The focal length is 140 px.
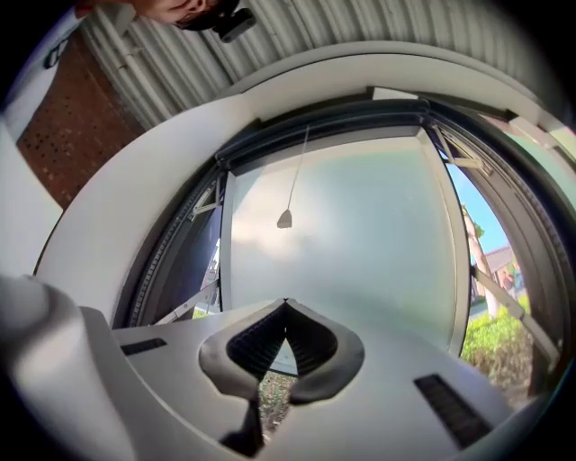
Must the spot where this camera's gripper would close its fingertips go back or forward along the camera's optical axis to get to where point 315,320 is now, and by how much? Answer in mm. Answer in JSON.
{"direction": "back", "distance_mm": 32}

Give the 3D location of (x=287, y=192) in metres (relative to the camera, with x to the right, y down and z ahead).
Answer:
(-0.001, -0.142, 0.468)

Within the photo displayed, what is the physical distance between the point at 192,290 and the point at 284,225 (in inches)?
15.44

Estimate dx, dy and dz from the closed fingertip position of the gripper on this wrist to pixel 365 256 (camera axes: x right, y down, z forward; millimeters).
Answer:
(219, 12, 232)

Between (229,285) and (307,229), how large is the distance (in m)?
0.36

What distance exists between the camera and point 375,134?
35.3cm

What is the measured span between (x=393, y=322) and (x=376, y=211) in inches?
12.42

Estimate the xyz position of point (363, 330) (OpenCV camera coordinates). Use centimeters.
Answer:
(20.7, 27.1, 29.7)

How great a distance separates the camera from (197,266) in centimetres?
42.9

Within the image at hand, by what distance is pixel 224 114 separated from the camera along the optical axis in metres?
0.61

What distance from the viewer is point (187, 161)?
434mm

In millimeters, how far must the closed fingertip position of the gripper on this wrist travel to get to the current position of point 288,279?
318

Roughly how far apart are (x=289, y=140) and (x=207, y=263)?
551 mm

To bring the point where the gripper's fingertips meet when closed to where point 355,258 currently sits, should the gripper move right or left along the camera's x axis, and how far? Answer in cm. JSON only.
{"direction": "right", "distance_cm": 19.4}

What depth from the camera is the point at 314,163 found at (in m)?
0.45

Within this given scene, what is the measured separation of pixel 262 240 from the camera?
1.540ft

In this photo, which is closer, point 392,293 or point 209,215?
point 392,293

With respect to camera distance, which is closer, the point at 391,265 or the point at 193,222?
the point at 391,265

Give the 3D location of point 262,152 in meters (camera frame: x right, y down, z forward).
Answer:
(-0.098, -0.306, 0.473)

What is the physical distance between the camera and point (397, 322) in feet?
0.87

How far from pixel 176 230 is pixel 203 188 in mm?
183

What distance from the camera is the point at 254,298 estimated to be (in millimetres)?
441

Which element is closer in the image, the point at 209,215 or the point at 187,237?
the point at 187,237

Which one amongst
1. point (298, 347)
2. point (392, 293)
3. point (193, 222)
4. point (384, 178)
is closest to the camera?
point (298, 347)

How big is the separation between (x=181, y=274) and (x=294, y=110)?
124.9cm

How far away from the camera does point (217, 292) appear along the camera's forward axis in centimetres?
45.5

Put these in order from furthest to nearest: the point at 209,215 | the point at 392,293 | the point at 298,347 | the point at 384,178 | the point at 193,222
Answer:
the point at 209,215 > the point at 193,222 > the point at 384,178 > the point at 392,293 > the point at 298,347
